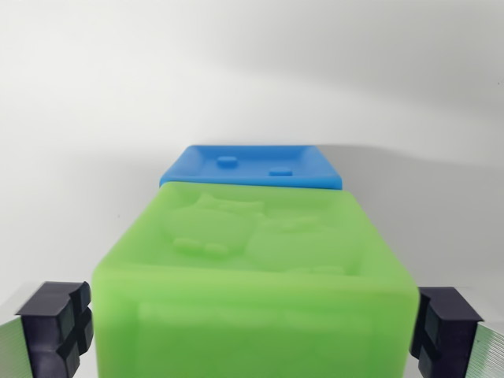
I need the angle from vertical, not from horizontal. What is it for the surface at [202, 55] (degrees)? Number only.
90

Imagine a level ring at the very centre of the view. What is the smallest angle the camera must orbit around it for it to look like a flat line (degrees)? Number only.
74

